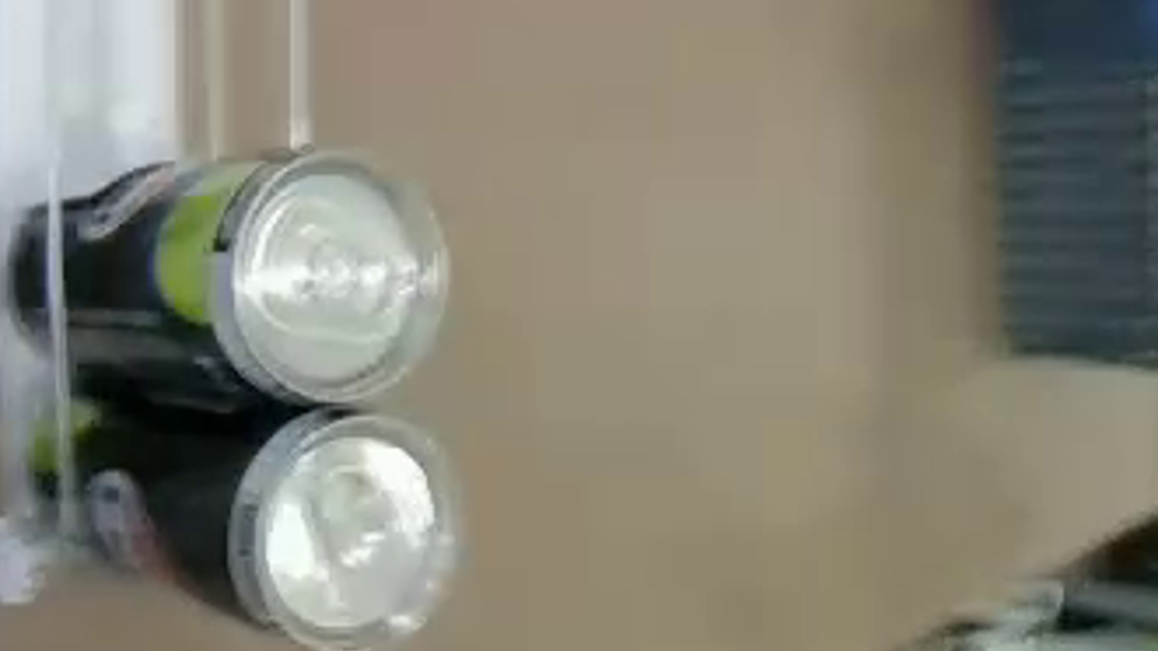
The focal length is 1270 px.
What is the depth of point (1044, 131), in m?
0.722
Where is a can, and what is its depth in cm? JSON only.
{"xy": [246, 281], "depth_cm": 25.6}
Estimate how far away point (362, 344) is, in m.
0.276
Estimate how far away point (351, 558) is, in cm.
27.9
